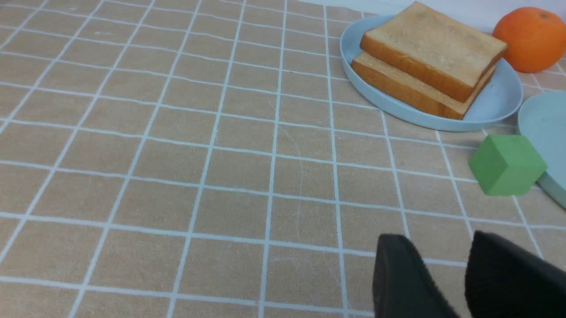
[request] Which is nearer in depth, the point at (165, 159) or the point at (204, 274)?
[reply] Of the point at (165, 159) and the point at (204, 274), nearest the camera position is the point at (204, 274).
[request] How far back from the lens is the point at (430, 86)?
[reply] From the viewpoint of this photo, the point at (430, 86) is 37.3 cm away.
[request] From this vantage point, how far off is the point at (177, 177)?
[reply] The depth of the point at (177, 177) is 27.5 cm.
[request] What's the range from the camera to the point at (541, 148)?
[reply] The point at (541, 148) is at a depth of 36.1 cm.
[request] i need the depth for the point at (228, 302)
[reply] From the viewpoint of this photo, the point at (228, 302) is 22.2 cm away.
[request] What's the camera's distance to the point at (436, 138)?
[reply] The distance from the camera to the point at (436, 138) comes out to 35.1 cm.
